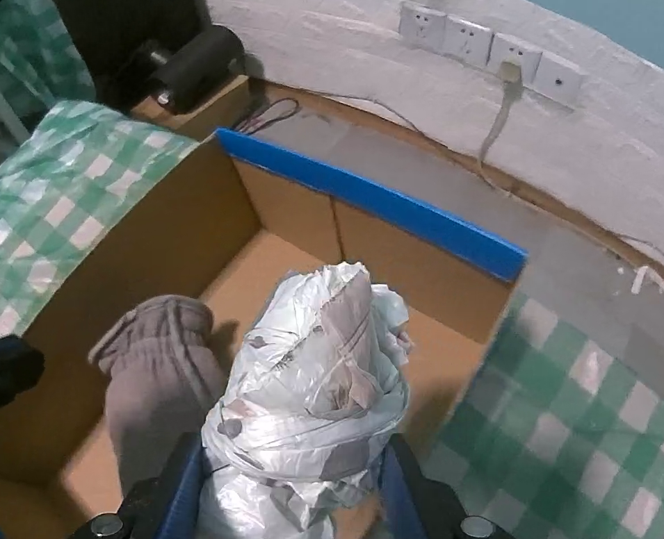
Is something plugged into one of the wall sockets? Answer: Yes, a plug with a cord is in one of the sockets.
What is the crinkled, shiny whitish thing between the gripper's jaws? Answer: It looks like a bundle wrapped in crumpled plastic.
camera to point <540, 477> distance pls
Report lengths in mm. Answer: 254
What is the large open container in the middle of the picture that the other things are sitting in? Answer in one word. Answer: Box
Which is at a greater distance from the camera, point <320, 488> or the point at <622, 444>? Answer: point at <622, 444>
